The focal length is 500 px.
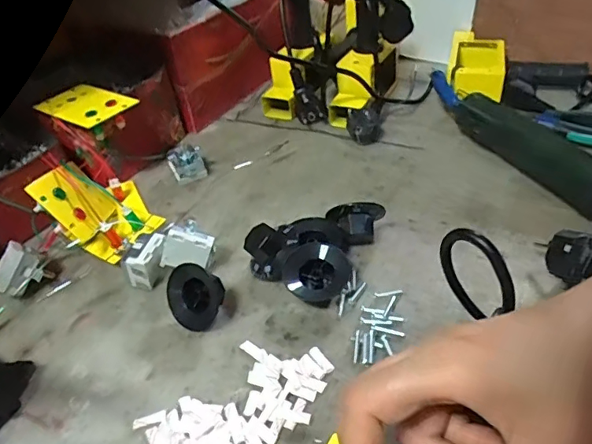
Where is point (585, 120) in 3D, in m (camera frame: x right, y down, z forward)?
(0.287, -0.101, 0.491)

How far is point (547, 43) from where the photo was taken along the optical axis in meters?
0.624

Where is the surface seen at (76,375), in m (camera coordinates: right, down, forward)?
(-0.151, 0.106, 0.342)

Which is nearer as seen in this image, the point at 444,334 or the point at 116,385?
the point at 444,334

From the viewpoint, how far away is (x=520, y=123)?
46.2 centimetres

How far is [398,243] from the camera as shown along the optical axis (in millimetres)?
410

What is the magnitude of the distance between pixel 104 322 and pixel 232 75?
361 mm

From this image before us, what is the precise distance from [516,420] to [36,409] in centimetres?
29.2

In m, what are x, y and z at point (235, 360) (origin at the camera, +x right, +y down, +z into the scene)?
(-0.041, 0.094, 0.337)

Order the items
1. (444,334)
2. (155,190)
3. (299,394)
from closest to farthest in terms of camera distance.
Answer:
1. (444,334)
2. (299,394)
3. (155,190)

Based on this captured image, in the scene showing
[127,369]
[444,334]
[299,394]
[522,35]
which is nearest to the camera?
[444,334]

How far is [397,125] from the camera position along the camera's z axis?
1.837ft

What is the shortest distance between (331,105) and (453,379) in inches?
16.70

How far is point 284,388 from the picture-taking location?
0.313 meters

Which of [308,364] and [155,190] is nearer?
[308,364]

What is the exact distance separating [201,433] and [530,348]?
0.636 feet

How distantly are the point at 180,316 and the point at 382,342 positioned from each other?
0.147 metres

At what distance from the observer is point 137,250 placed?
1.284 ft

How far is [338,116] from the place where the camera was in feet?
1.874

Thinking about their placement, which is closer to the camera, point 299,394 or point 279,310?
point 299,394

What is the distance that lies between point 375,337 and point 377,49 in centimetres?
35.3

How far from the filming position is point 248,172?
1.674 feet

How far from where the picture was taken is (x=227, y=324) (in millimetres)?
362
